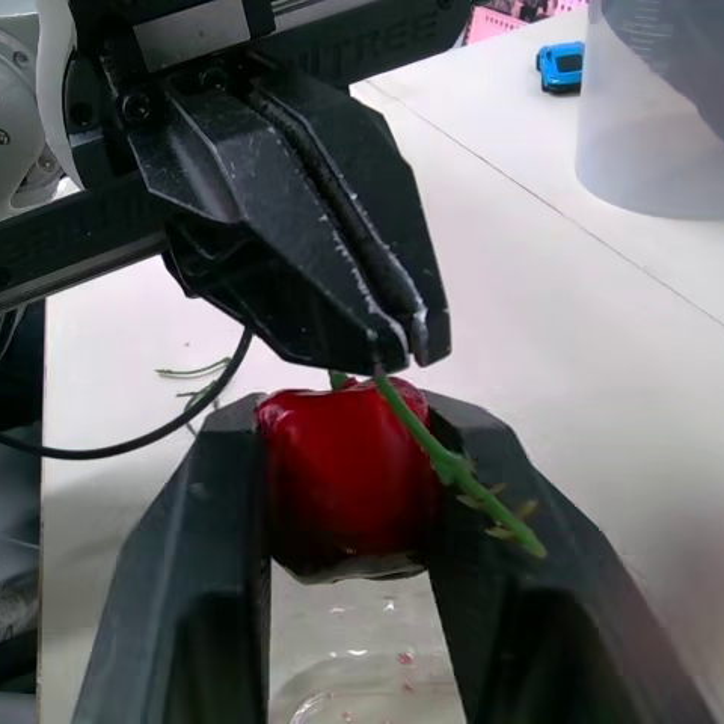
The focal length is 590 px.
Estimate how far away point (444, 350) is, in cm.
6.9
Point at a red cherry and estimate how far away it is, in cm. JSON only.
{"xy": [340, 483], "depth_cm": 7.2}
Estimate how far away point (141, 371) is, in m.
0.404
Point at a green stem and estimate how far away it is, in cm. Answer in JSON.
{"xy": [456, 463], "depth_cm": 6.9}
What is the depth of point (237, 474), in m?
0.068
